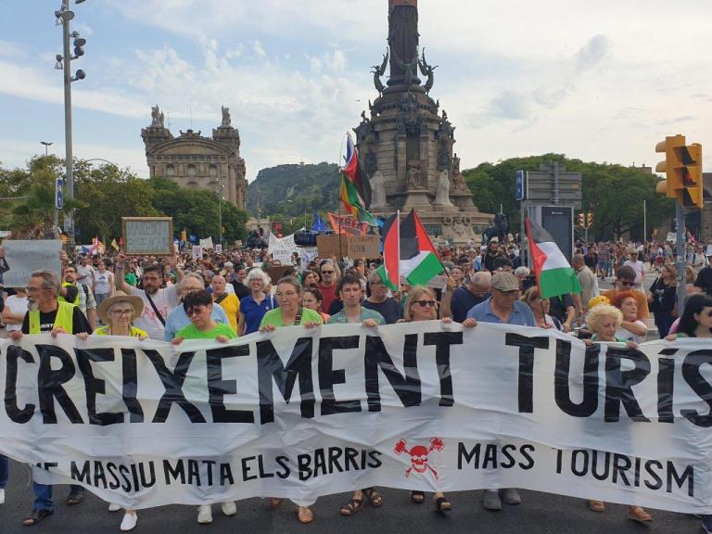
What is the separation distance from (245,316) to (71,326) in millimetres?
2288

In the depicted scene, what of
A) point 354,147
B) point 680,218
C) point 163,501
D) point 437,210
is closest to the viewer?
point 163,501

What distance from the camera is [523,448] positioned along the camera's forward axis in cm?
569

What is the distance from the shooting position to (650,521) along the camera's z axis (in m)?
5.54

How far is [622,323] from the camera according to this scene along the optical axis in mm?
6669

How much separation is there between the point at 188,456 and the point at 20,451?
123 cm

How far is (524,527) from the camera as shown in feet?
17.7

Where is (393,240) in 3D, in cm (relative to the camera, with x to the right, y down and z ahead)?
(45, -32, 947)

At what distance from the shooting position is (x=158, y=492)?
554 centimetres

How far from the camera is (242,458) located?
5672 mm

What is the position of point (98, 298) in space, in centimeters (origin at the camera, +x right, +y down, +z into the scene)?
(-549, 66, 1669)

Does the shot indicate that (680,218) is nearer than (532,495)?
No

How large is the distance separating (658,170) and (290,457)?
22.2 feet

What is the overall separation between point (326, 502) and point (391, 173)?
4469 centimetres

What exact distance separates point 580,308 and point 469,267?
405 cm

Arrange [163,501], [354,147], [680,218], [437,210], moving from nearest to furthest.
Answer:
[163,501] < [680,218] < [354,147] < [437,210]

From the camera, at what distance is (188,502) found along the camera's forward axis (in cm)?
553

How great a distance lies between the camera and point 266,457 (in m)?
5.69

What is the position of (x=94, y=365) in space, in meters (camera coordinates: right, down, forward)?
(-1.95, 0.73, 5.82)

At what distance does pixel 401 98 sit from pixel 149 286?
42722 millimetres

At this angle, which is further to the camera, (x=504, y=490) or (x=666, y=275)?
(x=666, y=275)

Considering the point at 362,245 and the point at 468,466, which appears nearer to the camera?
the point at 468,466

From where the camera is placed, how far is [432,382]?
5854mm
